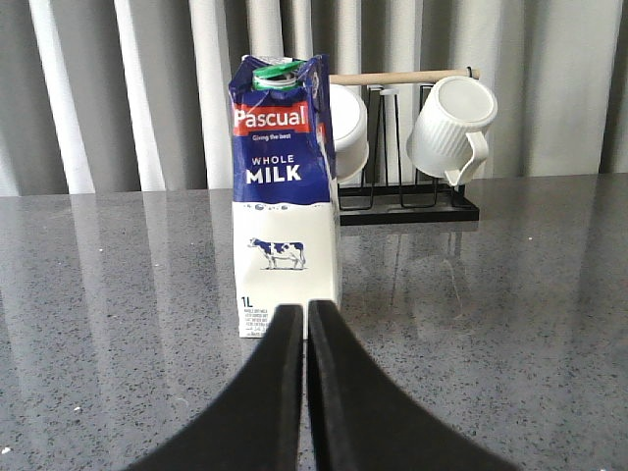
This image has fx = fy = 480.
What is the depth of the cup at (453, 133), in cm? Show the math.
True span ≈ 11.7 cm
Edge pixels: (433, 176), (478, 82)
Apparent span = √((478 − 433)² + (176 − 82)²) = 104 px
Distance = focal length × true span / apparent span = 480 × 11.7 / 104 = 54.0 cm
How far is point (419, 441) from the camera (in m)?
0.06
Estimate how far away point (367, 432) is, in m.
0.07
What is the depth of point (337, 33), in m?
0.69
